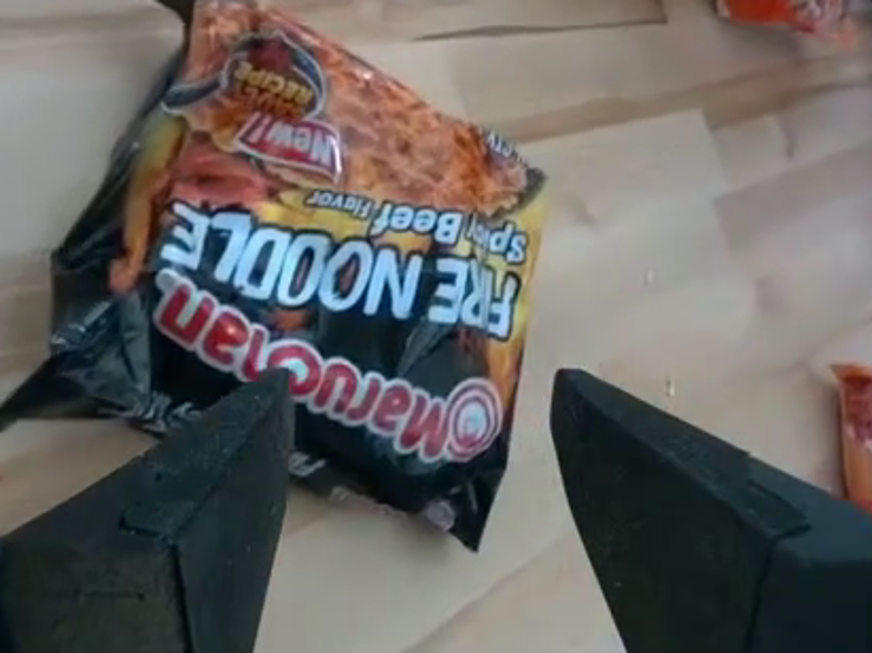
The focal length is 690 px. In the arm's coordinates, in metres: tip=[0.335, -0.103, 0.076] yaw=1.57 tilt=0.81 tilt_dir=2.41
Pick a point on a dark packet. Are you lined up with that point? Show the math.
Dark packet: at (312, 323)
Spot straight below the gripper: (220, 410)
Gap right in the picture ≈ 0.008 m
Gap up in the picture ≈ 0.019 m
Picture right, in the arm's axes = (cos(yaw), sin(yaw)) = (cos(1.57), sin(1.57)) = (0.001, 1.000)
Picture up, in the arm's axes = (-sin(yaw), cos(yaw)) = (-1.000, 0.001)
Move = gap right * picture right + gap up * picture up = 0.008 * (0.001, 1.000) + 0.019 * (-1.000, 0.001) = (-0.019, 0.008) m
Goal = tip + move = (0.335, -0.103) + (-0.019, 0.008) = (0.316, -0.095) m
Distance to move = sqrt((-0.019)^2 + 0.008^2) = 0.021 m
Lined up (within 0.02 m)? 0.021 >= 0.02, so no
